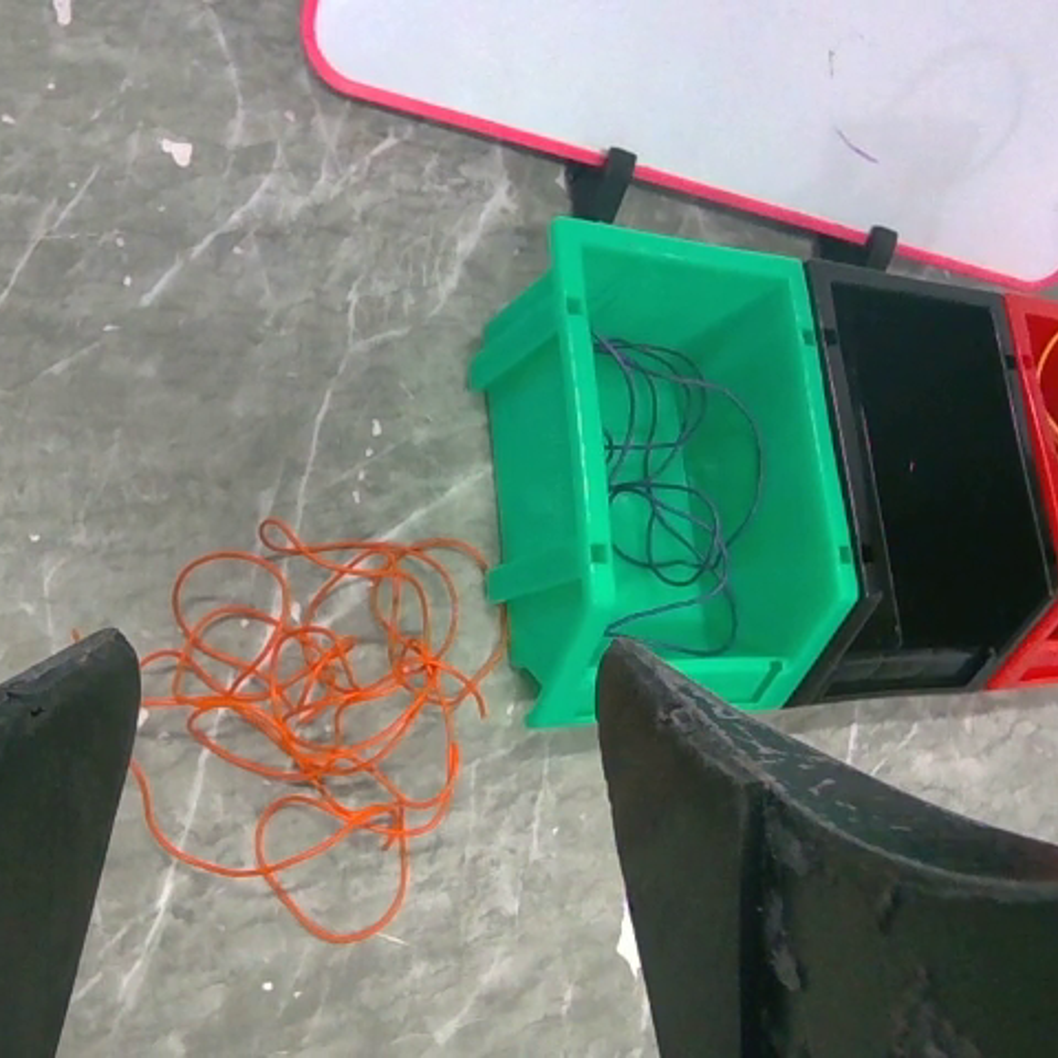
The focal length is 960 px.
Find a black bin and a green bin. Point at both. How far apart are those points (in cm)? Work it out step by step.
Black bin: pixel (946, 512), depth: about 44.8 cm
Green bin: pixel (699, 298), depth: about 39.0 cm
Gap across the image: about 16.1 cm
Depth gap = 44.8 - 39.0 = 5.8 cm
Total distance = sqrt(gap across the image^2 + depth gap^2) = sqrt(16.1^2 + 5.8^2) = 17.1 cm
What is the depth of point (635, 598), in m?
0.410
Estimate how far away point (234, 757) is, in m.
0.337
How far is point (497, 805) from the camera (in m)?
0.371
